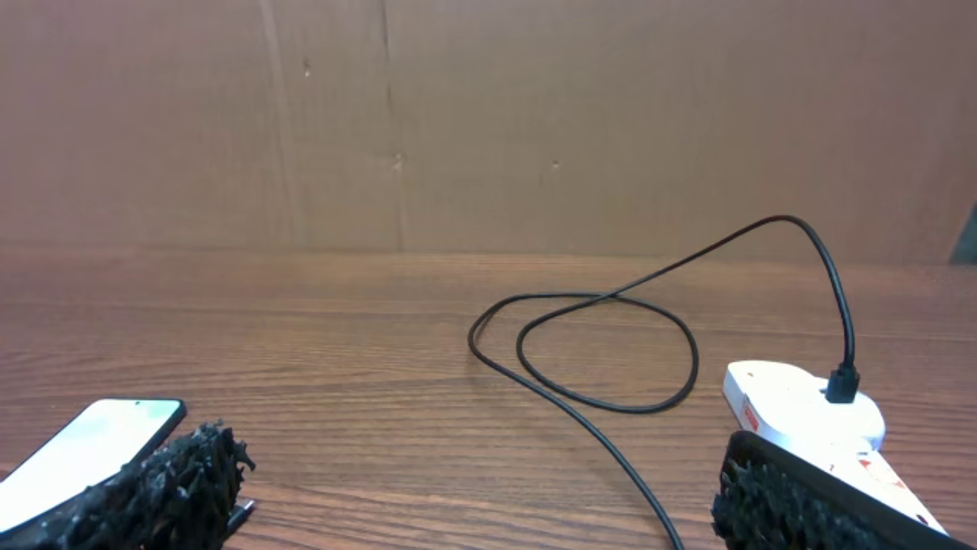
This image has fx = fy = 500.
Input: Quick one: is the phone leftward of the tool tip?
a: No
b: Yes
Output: b: Yes
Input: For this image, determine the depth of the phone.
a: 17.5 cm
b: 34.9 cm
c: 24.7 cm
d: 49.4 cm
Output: b: 34.9 cm
